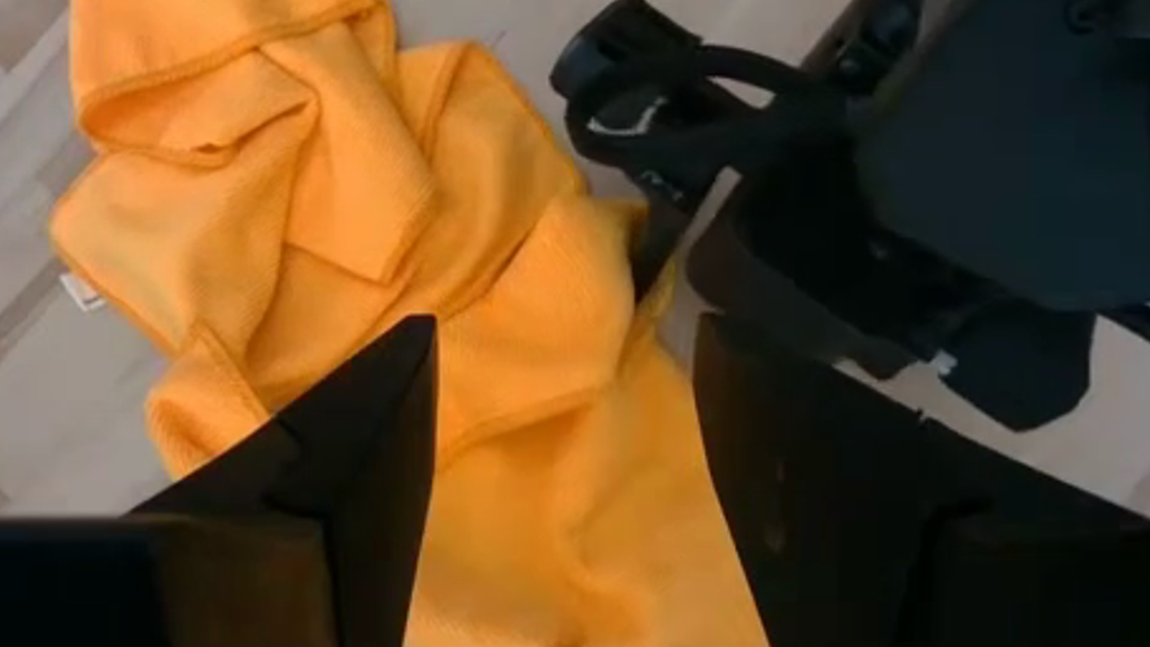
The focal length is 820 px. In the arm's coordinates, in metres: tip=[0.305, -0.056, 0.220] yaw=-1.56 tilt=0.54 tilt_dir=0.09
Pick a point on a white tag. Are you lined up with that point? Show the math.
White tag: pixel (82, 294)
Spot straight below the gripper: (536, 370)
Gap right in the picture ≈ -0.199 m
Gap up in the picture ≈ 0.033 m
Picture right, in the arm's axes = (cos(yaw), sin(yaw)) = (cos(-1.56), sin(-1.56)) = (0.011, -1.000)
Picture up, in the arm's axes = (-sin(yaw), cos(yaw)) = (1.000, 0.011)
Move = gap right · picture right + gap up · picture up = -0.199 · (0.011, -1.000) + 0.033 · (1.000, 0.011) = (0.031, 0.199) m
Goal = tip + move = (0.305, -0.056) + (0.031, 0.199) = (0.336, 0.143) m
Length of the move = √(0.031² + 0.199²) = 0.201 m
Lined up (within 0.02 m)? 0.201 ≥ 0.02, so no
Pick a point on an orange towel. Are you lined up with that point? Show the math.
Orange towel: pixel (329, 190)
Spot straight below the gripper: (536, 370)
Gap right in the picture ≈ -0.083 m
Gap up in the picture ≈ 0.074 m
Picture right, in the arm's axes = (cos(yaw), sin(yaw)) = (cos(-1.56), sin(-1.56)) = (0.011, -1.000)
Picture up, in the arm's axes = (-sin(yaw), cos(yaw)) = (1.000, 0.011)
Move = gap right · picture right + gap up · picture up = -0.083 · (0.011, -1.000) + 0.074 · (1.000, 0.011) = (0.073, 0.084) m
Goal = tip + move = (0.305, -0.056) + (0.073, 0.084) = (0.378, 0.028) m
Length of the move = √(0.073² + 0.084²) = 0.111 m
Lined up (within 0.02 m)? 0.111 ≥ 0.02, so no
